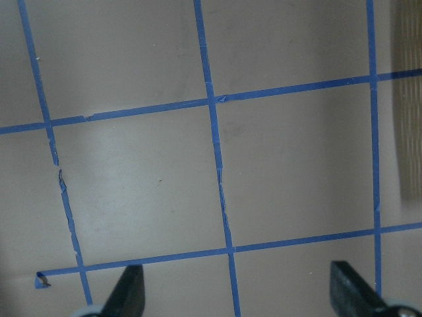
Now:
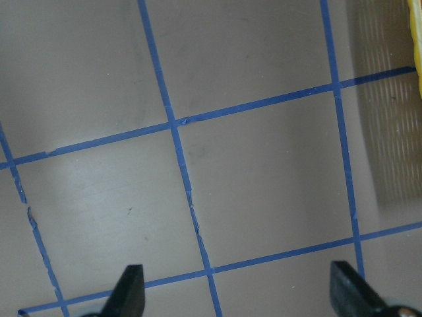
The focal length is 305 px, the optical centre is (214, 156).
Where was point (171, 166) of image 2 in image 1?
[204, 142]
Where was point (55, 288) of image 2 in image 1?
[76, 253]
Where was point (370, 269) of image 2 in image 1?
[386, 262]
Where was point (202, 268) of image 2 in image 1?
[224, 246]
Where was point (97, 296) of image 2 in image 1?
[116, 264]
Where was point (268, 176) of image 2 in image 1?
[298, 161]
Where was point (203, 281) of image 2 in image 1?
[223, 258]
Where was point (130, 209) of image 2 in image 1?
[160, 181]
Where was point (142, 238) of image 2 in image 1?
[168, 211]
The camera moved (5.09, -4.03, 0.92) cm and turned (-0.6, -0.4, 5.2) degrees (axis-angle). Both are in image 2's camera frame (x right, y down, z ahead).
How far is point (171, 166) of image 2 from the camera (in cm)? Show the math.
Same point in image 1: (204, 142)
Lens distortion: small
Without the rotation = (204, 142) rotated by (0.6, 0.4, -5.2) degrees = (205, 140)
Parallax in x = 205 - 171 = 34 px
Pixels from centre = 205 - 214 = -9 px
Depth = (focal length * move right - pixels from centre * move ahead) / parallax = (305 * 5.09 - (-9) * 0.92) / 34 = (1552.45 - (-8.28)) / 34 = 1560.73 / 34 = 45.9 cm
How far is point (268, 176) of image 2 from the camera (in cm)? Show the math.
Same point in image 1: (298, 161)
Lens distortion: small
Without the rotation = (298, 161) rotated by (0.6, 0.4, -5.2) degrees = (300, 150)
Parallax in x = 300 - 268 = 32 px
Pixels from centre = 300 - 214 = 86 px
Depth = (focal length * move right - pixels from centre * move ahead) / parallax = (305 * 5.09 - 86 * 0.92) / 32 = (1552.45 - 79.12) / 32 = 1473.33 / 32 = 46.0 cm
